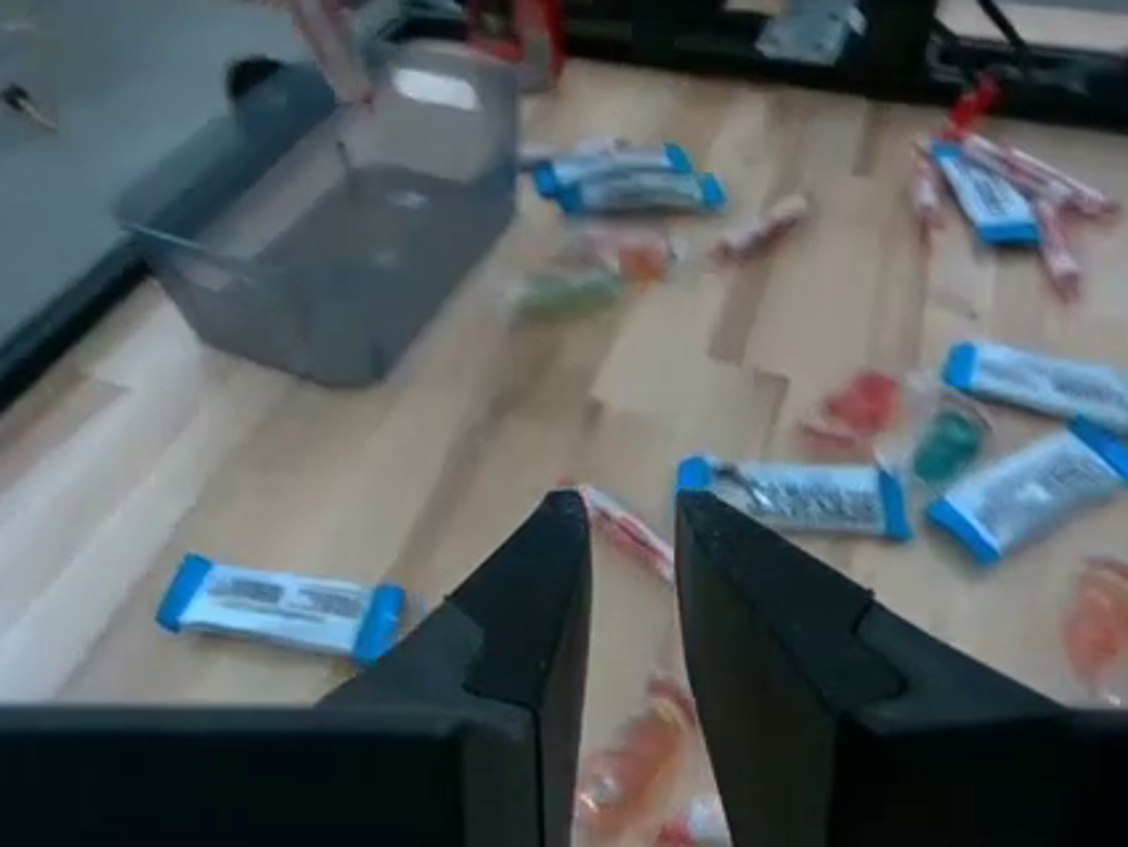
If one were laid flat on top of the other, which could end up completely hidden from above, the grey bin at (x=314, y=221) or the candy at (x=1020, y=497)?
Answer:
the candy
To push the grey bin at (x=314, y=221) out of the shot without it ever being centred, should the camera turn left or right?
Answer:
right
